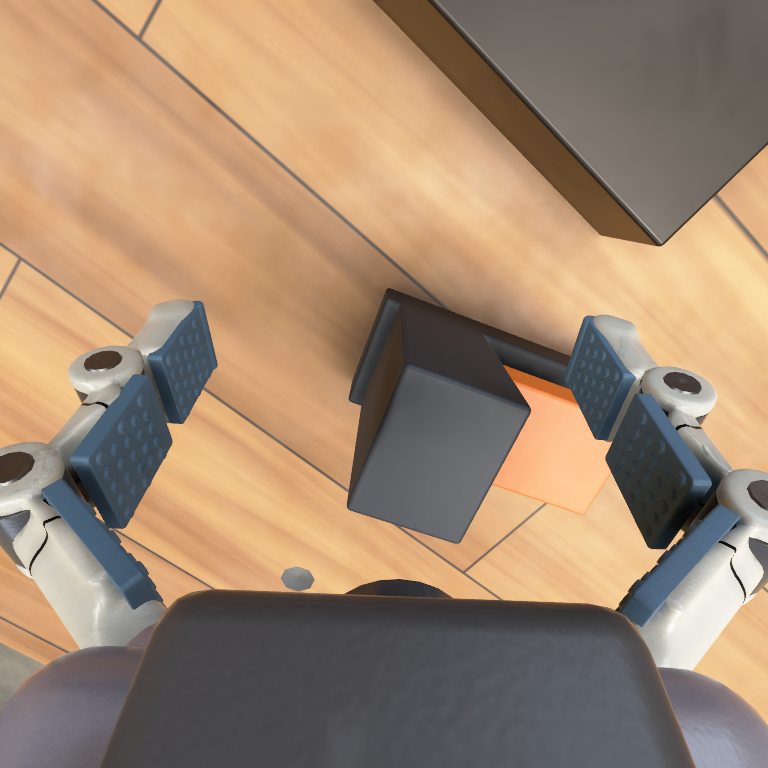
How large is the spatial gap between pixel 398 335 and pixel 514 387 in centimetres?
5.2

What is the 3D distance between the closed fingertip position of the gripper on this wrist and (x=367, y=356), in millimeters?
103

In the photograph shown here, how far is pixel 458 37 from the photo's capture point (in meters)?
0.169

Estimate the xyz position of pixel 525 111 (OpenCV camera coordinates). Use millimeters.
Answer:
(54, -104, 179)

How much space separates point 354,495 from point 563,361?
141 millimetres

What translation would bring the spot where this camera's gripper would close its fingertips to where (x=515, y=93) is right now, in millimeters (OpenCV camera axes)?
(46, -93, 33)

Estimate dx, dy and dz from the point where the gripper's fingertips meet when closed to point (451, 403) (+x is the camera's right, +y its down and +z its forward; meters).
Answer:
(0.019, 0.020, 0.013)

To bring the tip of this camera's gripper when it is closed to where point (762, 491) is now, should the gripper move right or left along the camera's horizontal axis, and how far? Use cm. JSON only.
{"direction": "right", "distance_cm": 6.4}

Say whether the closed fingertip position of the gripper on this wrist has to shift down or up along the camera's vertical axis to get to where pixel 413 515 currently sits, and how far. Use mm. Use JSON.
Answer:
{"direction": "down", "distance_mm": 60}

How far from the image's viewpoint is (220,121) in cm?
23.0

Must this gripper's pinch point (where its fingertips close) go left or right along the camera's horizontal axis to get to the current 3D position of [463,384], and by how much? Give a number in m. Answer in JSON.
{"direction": "right", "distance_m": 0.023}

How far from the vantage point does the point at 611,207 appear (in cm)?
19.5

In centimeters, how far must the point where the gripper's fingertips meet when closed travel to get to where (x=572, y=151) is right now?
10.9

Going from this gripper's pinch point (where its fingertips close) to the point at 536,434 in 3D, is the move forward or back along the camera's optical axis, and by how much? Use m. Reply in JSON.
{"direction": "forward", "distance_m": 0.065}

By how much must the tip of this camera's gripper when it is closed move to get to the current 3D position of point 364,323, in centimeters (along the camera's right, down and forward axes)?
(-1.3, -2.1, 12.7)

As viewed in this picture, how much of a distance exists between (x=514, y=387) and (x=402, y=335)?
0.152 ft

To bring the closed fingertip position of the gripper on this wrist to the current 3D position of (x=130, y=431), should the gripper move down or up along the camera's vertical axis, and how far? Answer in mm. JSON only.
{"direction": "down", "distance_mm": 23}

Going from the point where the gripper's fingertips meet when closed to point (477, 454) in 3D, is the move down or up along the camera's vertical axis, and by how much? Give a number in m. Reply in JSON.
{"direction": "down", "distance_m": 0.037}

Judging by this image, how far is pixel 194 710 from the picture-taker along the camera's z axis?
0.082 feet

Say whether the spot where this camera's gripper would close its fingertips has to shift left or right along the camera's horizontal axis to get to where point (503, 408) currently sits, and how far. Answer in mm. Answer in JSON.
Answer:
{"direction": "right", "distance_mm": 36}
